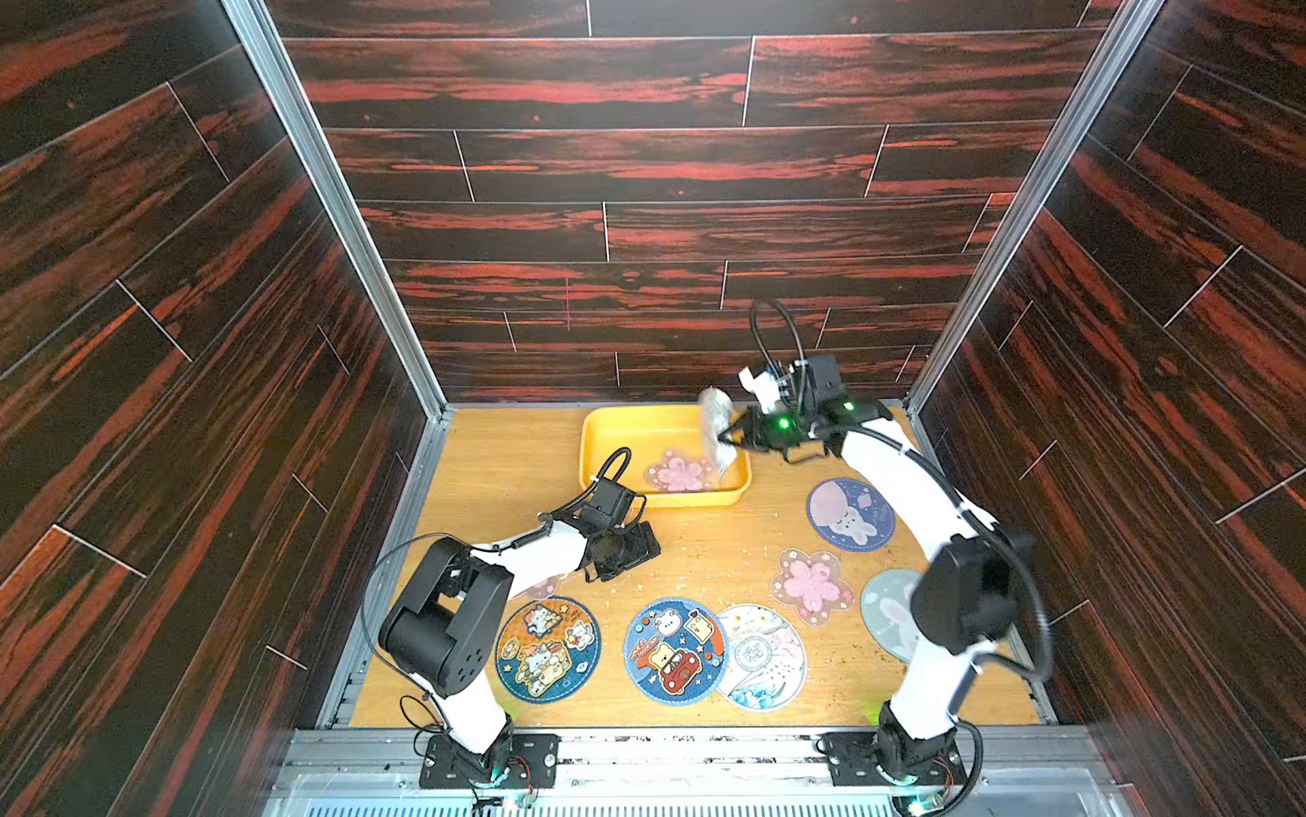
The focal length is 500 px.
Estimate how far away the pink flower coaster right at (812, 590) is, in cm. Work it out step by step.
True size ≈ 14.0 cm
Edges: (810, 626), (815, 553)
Size in pixels = √((815 - 810)² + (626 - 553)²) = 73 px
Distance from the camera = focal length · true size / size in pixels = 500 · 14.0 / 73 = 95.9 cm
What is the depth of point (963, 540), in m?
0.49
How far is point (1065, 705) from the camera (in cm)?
81.6
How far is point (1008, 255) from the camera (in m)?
0.93
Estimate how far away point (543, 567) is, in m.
0.59
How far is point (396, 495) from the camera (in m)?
1.10
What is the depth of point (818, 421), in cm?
63.8
